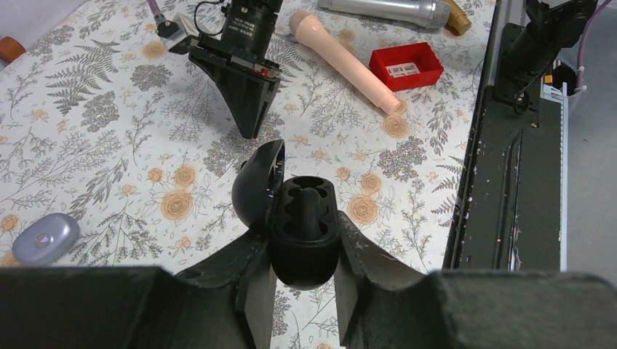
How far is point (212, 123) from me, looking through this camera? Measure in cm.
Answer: Looks like 45.6cm.
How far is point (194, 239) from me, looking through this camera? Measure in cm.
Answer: Looks like 37.9cm.
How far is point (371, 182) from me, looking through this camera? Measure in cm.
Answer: Looks like 42.6cm.
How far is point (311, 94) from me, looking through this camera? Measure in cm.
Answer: Looks like 49.1cm.
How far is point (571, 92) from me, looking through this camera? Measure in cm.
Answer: Looks like 52.1cm.
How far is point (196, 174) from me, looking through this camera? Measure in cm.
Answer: Looks like 41.8cm.
